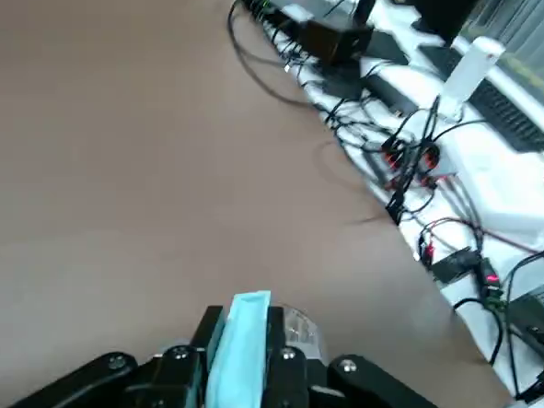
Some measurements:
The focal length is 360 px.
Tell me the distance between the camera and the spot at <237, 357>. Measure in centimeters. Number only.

12.7

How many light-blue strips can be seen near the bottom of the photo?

Just one

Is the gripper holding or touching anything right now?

Yes, a flat light-blue piece is between its black fingers.

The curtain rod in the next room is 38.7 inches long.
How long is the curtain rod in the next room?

The curtain rod is 38.7 inches long.

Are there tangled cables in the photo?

Yes, there are.

